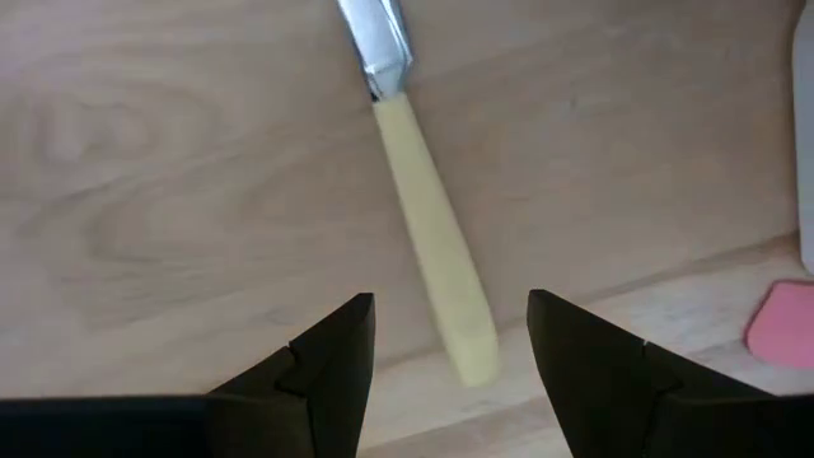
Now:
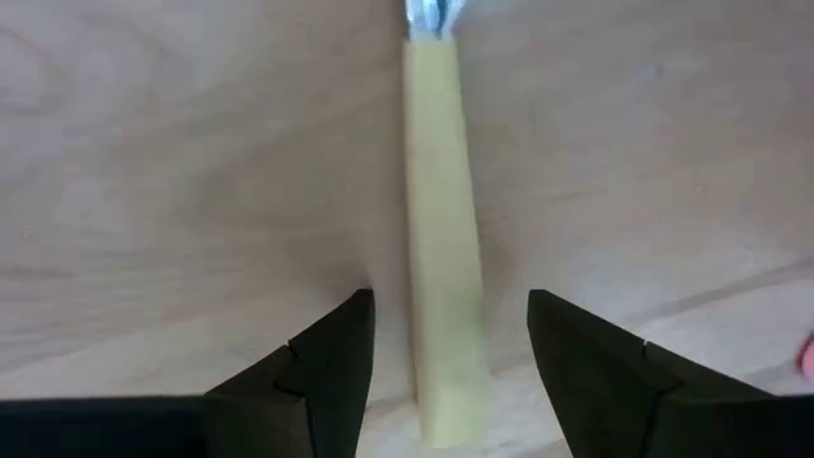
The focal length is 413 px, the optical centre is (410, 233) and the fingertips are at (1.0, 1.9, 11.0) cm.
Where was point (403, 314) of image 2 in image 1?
[418, 280]
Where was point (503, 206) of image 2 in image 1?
[476, 208]
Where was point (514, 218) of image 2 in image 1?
[486, 215]
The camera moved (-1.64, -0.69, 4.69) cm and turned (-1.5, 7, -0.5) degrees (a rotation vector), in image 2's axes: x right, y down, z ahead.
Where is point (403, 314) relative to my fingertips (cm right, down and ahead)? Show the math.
In image 1: (418, 280)
Lens distortion: small
Corrected for the turn = (418, 280) rotated by (1.5, -7, 0.5) degrees = (367, 269)
Disparity in y = 269 − 314 = -45 px
Pixels from centre = 269 − 233 = 36 px
Depth = (focal length × move down − pixels from centre × move ahead) ÷ disparity = (413 × (-0.69) − 36 × 4.69) ÷ (-45) = (-284.97 − 168.84) ÷ (-45) = -453.81 ÷ (-45) = 10.1 cm
Right of the camera = (x − centre x) × depth ÷ focal length = (403 − 410) × 10.1 ÷ 413 = -0.2 cm
Down from the camera = (y − centre y) × depth ÷ focal length = (314 − 233) × 10.1 ÷ 413 = 2.0 cm
From the fingertips = (right, down, depth) − fingertips = (-0.2, 2.0, 10.1) − (1.0, 1.9, 11.0) = (-1.2, 0.1, -0.9) cm
Between the fingers? yes
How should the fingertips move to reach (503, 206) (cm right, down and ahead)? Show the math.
In image 1: (476, 208)
Lens distortion: small
Corrected for the turn = (476, 208) rotated by (1.5, -7, 0.5) degrees = (425, 198)
Disparity in x = 425 − 503 = -78 px
Pixels from centre = 425 − 410 = 15 px
Depth = (focal length × move right − pixels from centre × move ahead) ÷ disparity = (413 × (-1.64) − 15 × 4.69) ÷ (-78) = (-677.32 − 70.35) ÷ (-78) = -747.67 ÷ (-78) = 9.6 cm
Right of the camera = (x − centre x) × depth ÷ focal length = (503 − 410) × 9.6 ÷ 413 = 2.2 cm
Down from the camera = (y − centre y) × depth ÷ focal length = (206 − 233) × 9.6 ÷ 413 = -0.6 cm
From the fingertips = (right, down, depth) − fingertips = (2.2, -0.6, 9.6) − (1.0, 1.9, 11.0) = (1.2, -2.5, -1.4) cm
Between the fingers? no
